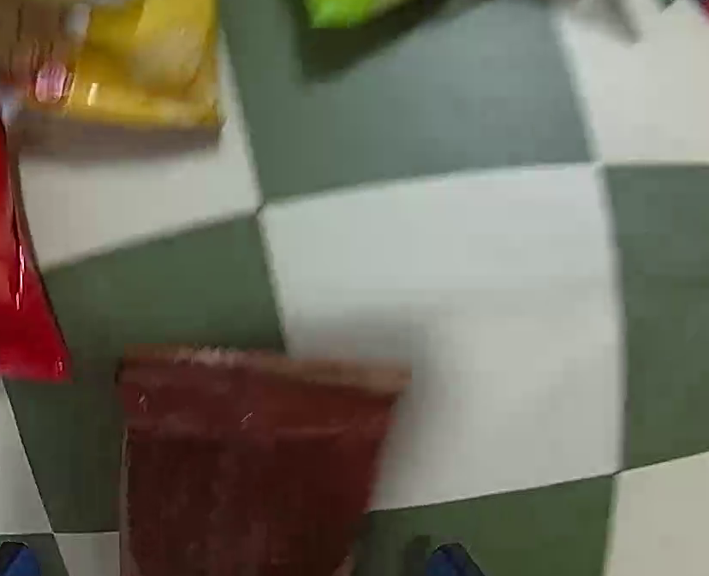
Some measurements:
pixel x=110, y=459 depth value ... 11.1 cm.
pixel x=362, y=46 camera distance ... 10.4 cm.
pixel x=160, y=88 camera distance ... 9.9 cm.
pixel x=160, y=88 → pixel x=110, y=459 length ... 8.6 cm.
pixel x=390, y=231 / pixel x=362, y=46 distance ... 4.0 cm.
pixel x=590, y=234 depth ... 10.8 cm.
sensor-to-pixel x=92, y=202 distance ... 10.6 cm.
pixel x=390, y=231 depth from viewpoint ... 10.7 cm.
